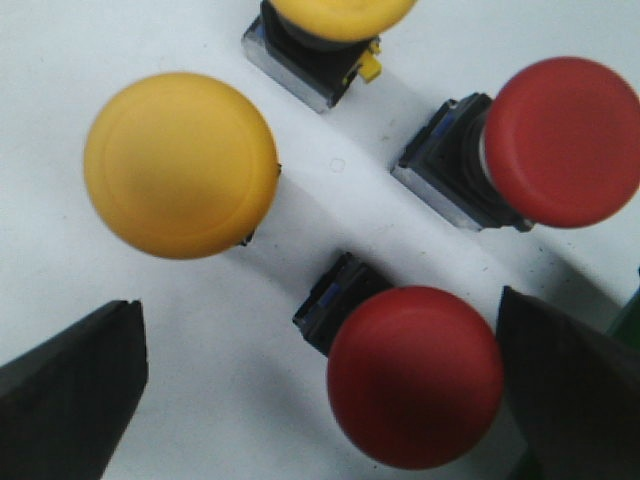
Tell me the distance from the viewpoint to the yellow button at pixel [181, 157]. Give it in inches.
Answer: 3.8 in
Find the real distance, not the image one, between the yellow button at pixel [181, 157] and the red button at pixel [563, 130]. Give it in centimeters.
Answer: 8.1 cm
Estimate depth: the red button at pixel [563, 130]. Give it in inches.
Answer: 4.2 in
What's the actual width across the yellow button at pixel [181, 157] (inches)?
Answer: 1.5 in
